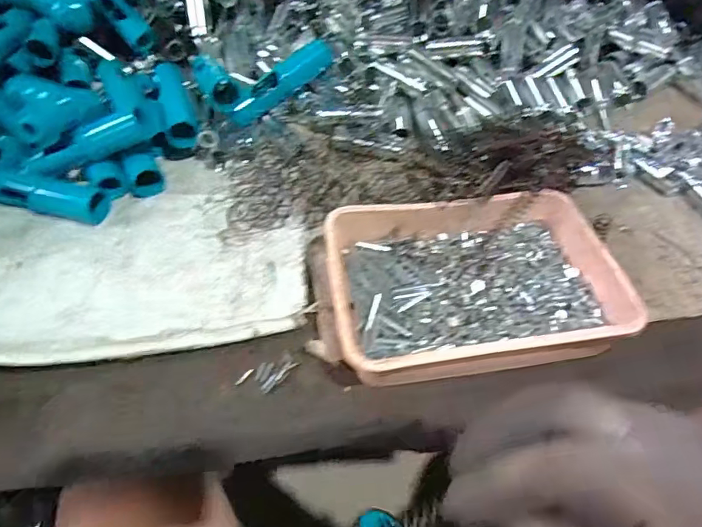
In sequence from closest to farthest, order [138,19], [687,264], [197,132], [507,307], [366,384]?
[366,384] < [507,307] < [687,264] < [197,132] < [138,19]

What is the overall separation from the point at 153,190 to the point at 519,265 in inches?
13.03

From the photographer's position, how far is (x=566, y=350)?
327 mm

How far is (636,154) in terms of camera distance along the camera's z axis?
1.583 ft

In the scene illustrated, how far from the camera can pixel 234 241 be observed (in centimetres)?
41.1

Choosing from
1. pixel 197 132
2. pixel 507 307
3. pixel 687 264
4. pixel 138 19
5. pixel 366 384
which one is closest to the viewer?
pixel 366 384

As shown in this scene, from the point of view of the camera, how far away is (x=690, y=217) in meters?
0.443

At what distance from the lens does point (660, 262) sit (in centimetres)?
40.4

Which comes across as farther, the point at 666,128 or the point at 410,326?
the point at 666,128

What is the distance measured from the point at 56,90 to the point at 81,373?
298 mm

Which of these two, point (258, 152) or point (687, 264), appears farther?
point (258, 152)

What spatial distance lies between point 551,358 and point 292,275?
7.82 inches

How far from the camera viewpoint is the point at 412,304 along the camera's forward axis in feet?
1.178

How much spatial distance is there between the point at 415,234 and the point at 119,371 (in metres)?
0.241

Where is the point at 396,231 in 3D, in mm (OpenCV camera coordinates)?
(36, -26, 391)

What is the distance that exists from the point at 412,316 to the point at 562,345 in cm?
10.3

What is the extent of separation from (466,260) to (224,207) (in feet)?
0.714

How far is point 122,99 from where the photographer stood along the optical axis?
1.547ft

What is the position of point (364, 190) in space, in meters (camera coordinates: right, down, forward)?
(0.012, -0.066, 0.445)

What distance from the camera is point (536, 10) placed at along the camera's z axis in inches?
24.08

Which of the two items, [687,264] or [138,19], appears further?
[138,19]

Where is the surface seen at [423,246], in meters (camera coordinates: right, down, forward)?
(0.060, -0.014, 0.399)

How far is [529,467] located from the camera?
171mm
